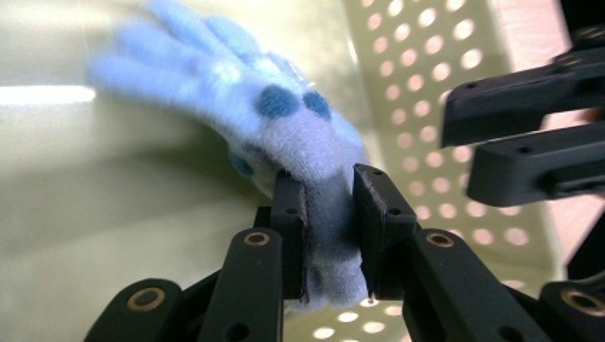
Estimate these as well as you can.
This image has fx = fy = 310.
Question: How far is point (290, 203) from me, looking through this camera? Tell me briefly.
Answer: 7.2 cm, roughly.

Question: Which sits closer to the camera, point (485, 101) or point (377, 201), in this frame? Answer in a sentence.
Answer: I'd say point (377, 201).

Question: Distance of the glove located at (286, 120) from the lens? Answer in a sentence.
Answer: Its depth is about 8.1 cm.

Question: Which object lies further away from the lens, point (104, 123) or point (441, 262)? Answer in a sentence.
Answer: Point (104, 123) is deeper.

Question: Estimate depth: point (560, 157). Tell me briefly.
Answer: Depth: 8.7 cm.

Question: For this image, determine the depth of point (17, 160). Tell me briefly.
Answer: 10.6 cm, roughly.

